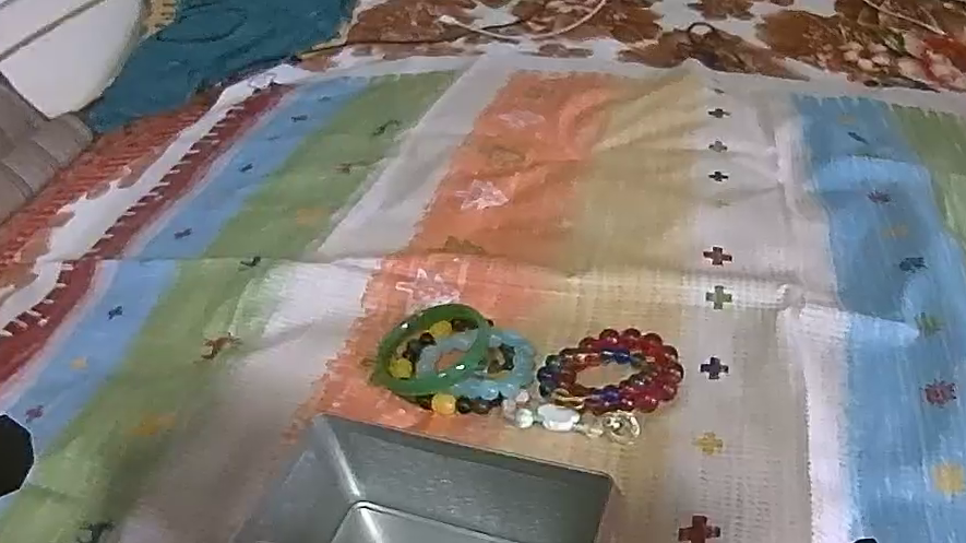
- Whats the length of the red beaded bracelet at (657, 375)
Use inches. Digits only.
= 3.2
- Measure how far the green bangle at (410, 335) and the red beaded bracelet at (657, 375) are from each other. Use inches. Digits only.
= 6.2
